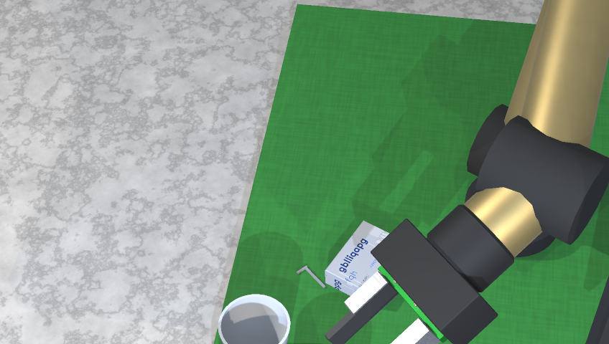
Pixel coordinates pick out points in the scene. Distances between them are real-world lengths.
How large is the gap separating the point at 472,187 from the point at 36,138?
4.446 feet

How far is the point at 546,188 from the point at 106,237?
139.3cm

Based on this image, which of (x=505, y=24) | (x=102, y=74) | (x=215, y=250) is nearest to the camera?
(x=505, y=24)

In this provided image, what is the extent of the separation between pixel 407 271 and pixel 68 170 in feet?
4.789

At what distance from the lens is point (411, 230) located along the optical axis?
0.989 m

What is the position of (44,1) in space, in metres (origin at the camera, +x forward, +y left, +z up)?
(2.657, 0.655, 0.432)

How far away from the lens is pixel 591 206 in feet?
3.171

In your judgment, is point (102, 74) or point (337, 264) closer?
point (337, 264)

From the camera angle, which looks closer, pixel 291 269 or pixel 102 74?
pixel 291 269

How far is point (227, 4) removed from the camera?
8.626 ft

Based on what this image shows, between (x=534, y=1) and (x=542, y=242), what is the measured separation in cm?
150.0

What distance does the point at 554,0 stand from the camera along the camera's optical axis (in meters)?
1.021

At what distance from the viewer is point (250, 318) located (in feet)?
3.737

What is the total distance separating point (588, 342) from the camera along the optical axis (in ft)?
3.066

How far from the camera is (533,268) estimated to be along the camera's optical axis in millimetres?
1227

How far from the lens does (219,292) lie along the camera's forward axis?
2076mm

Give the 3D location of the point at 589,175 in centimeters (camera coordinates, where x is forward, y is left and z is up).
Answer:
(92.0, -24.9, -0.3)

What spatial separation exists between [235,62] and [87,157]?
428 millimetres

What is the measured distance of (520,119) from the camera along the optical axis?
973 millimetres

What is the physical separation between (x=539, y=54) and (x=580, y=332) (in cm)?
34.5

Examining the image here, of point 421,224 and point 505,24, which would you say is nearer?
point 421,224

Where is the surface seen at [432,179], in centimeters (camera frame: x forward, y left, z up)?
(131.8, -16.0, -0.9)

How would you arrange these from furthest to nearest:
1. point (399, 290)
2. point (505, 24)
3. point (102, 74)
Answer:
point (102, 74) → point (505, 24) → point (399, 290)
